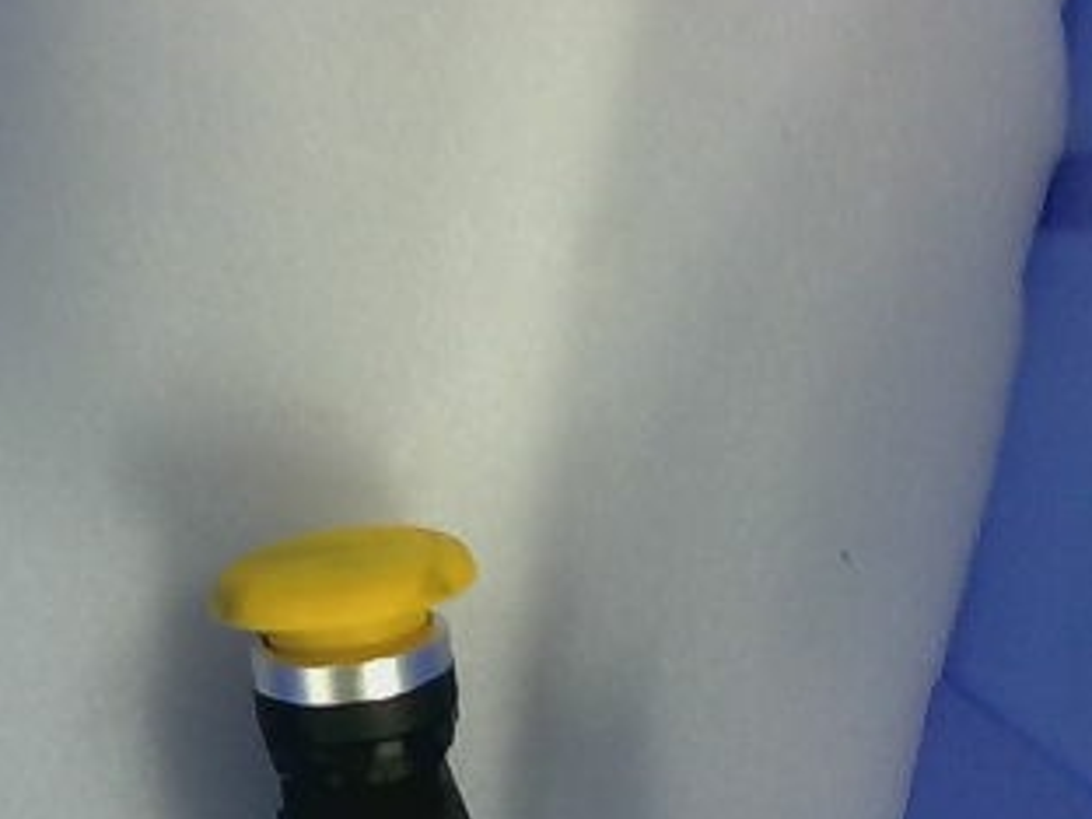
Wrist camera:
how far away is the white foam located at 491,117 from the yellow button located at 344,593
76 millimeters
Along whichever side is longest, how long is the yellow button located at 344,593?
34 millimeters
